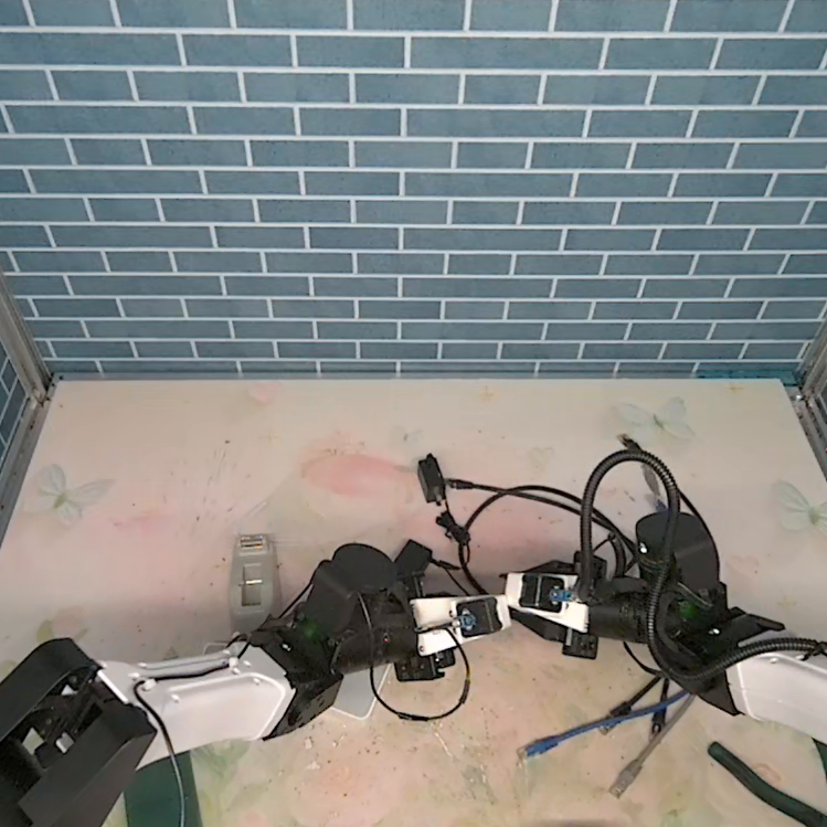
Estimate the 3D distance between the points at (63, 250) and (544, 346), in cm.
69.8
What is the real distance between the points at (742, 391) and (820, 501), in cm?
22.1
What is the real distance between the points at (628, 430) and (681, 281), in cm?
22.2
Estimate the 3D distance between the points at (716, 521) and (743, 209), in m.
0.41
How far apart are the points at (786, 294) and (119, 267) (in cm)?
94.4
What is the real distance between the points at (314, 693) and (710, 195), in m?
0.80
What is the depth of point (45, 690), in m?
0.48
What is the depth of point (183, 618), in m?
0.99
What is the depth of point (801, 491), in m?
1.12
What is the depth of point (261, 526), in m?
1.08
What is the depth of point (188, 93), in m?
0.94
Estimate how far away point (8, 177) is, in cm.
101.6
